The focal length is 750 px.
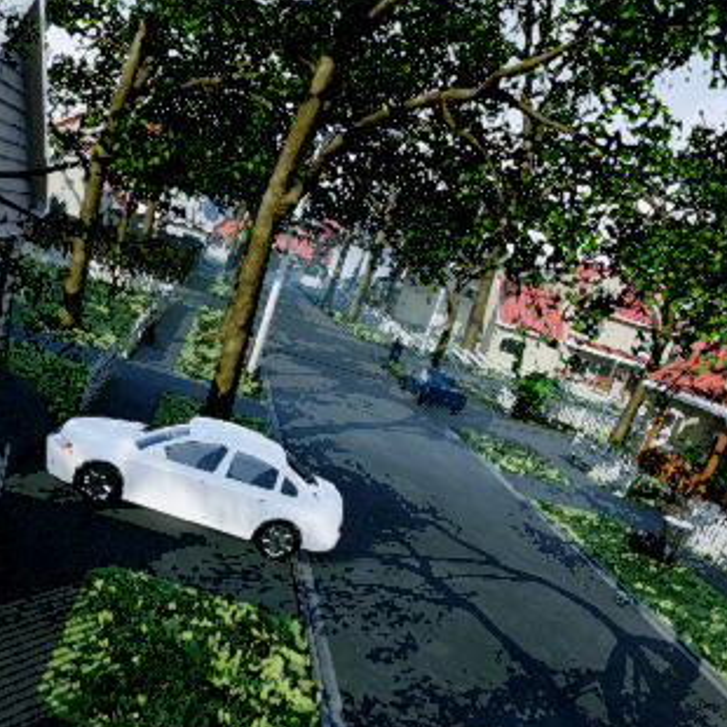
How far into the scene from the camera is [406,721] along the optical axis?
8053 millimetres

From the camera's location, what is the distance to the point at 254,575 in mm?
10133

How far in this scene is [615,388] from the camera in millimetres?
61059

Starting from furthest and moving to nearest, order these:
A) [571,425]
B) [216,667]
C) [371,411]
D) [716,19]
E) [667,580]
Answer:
[571,425] > [371,411] > [667,580] > [716,19] > [216,667]

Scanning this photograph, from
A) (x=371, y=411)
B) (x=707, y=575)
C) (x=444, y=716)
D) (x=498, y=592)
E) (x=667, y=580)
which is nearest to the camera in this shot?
(x=444, y=716)

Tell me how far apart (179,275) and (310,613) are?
131ft

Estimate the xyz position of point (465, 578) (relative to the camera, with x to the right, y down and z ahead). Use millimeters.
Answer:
(1664, 3724, 12979)

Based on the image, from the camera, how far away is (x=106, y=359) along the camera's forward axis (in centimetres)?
1600

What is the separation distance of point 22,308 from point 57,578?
16191mm

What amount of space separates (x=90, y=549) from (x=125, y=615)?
1.47 metres

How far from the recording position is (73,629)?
7.23m

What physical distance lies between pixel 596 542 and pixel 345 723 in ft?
38.7

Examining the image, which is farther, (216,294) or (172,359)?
(216,294)

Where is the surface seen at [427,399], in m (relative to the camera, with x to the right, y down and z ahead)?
(2.25, 1.51, 29.20)

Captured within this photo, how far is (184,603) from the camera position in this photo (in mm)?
8280

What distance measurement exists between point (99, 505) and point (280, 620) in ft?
10.6

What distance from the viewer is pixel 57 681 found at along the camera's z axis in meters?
6.36

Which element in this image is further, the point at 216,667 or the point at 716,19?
the point at 716,19

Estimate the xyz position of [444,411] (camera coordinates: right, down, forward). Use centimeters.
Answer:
(299, 204, 3048)

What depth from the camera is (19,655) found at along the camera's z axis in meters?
6.50

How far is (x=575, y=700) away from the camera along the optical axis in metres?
9.96

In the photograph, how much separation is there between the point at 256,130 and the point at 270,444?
578 cm

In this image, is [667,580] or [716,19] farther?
[667,580]
